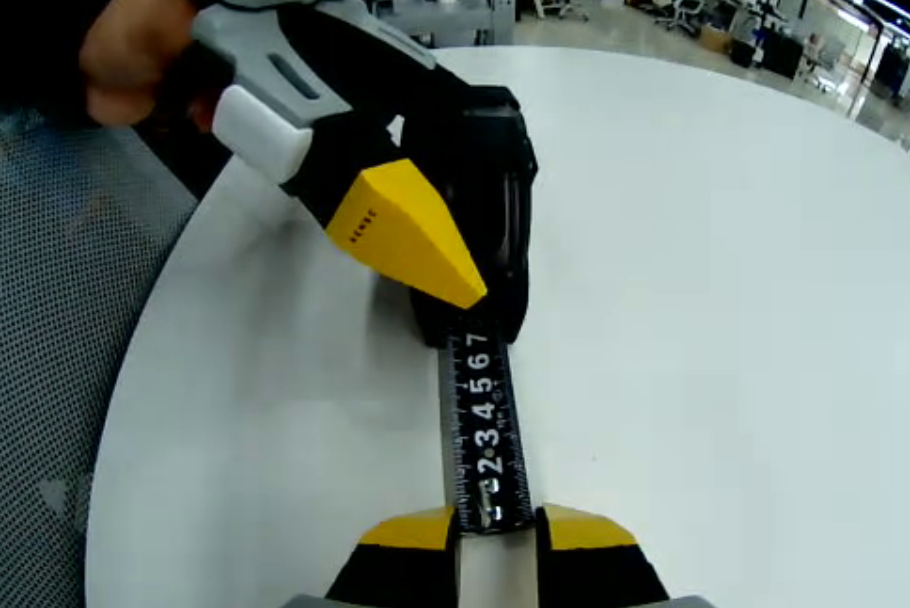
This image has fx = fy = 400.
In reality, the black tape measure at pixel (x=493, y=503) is 1 in wide.
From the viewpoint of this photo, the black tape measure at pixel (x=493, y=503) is 5 in away.
